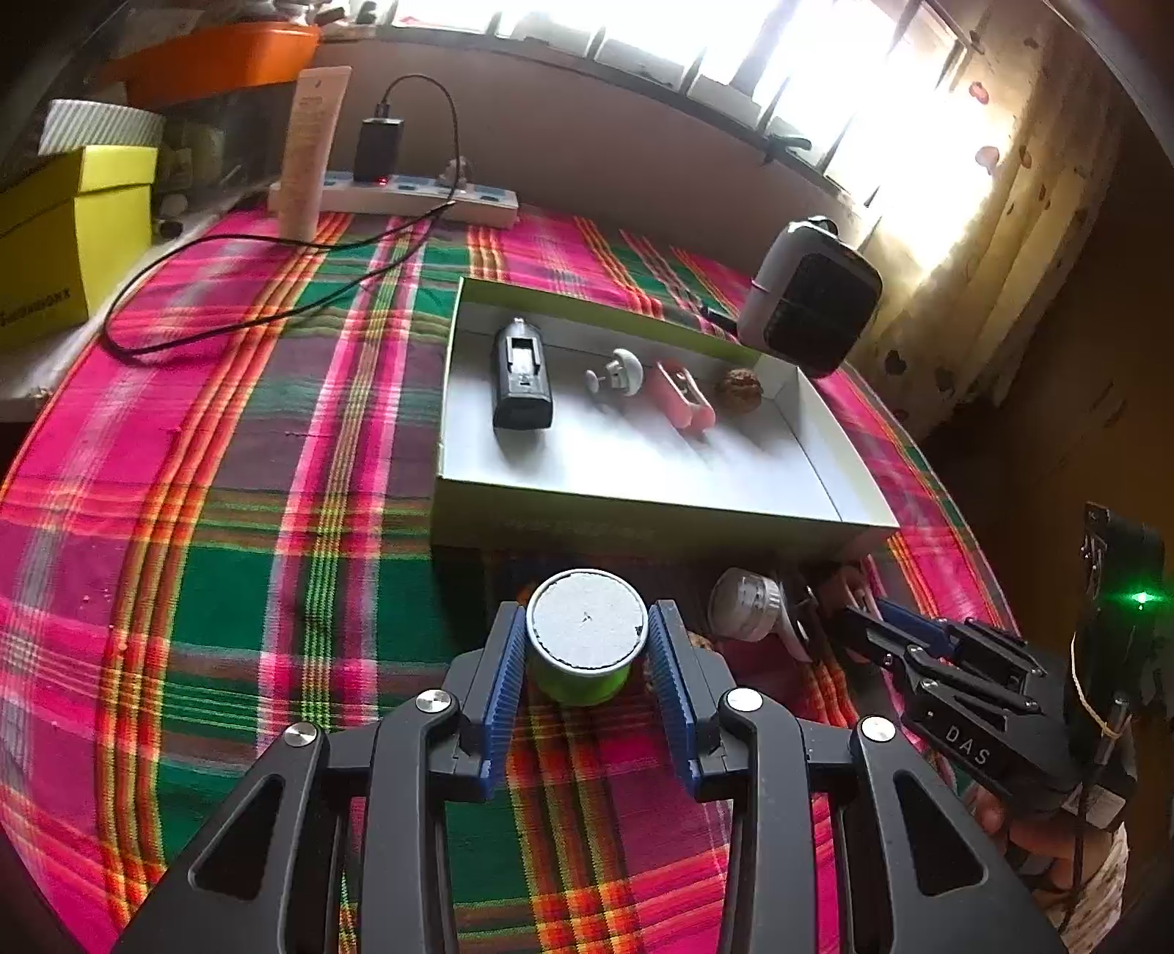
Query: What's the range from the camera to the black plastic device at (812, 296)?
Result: I'd say 31.9 centimetres.
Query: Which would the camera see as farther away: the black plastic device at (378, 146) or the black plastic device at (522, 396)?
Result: The black plastic device at (378, 146) is farther.
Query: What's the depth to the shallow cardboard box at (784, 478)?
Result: The camera is 26.0 centimetres from the shallow cardboard box at (784, 478).
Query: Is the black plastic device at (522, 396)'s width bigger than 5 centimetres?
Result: no
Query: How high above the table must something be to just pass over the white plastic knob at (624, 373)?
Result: It reaches 2.6 centimetres.
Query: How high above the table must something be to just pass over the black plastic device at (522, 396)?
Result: It reaches 2.6 centimetres.
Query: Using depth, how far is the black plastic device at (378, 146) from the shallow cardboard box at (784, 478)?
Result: Just about 45.4 centimetres.
